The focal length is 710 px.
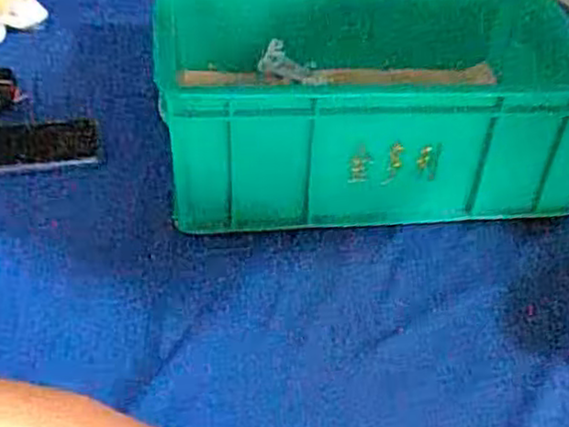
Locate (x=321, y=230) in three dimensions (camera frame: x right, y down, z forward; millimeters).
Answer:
(35, 16, 664)

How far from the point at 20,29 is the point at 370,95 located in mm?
557

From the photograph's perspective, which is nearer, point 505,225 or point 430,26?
point 505,225

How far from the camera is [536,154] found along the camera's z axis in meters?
0.637

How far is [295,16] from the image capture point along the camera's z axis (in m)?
0.866

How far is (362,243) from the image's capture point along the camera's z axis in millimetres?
651

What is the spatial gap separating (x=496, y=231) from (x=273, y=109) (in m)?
0.249

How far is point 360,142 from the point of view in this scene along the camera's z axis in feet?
1.999

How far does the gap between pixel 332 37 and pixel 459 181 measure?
0.318 meters

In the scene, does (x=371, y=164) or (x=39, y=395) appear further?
(x=371, y=164)

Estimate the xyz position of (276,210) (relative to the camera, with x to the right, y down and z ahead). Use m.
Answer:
(-0.006, -0.002, 0.656)

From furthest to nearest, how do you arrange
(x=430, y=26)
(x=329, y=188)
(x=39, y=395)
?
(x=430, y=26) → (x=329, y=188) → (x=39, y=395)

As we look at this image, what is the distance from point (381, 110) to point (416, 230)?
135 mm

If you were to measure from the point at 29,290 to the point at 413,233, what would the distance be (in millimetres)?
342

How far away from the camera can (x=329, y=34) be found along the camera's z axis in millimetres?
888

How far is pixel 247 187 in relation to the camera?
636 mm

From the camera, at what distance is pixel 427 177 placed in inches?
25.41

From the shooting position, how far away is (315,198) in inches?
25.54

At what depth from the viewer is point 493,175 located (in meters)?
0.651

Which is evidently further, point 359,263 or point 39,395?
point 359,263

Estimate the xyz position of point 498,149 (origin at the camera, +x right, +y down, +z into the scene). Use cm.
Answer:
(19.4, -5.9, 63.1)

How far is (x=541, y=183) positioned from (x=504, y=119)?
0.089 metres

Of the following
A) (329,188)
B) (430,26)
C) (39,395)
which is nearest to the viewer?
(39,395)
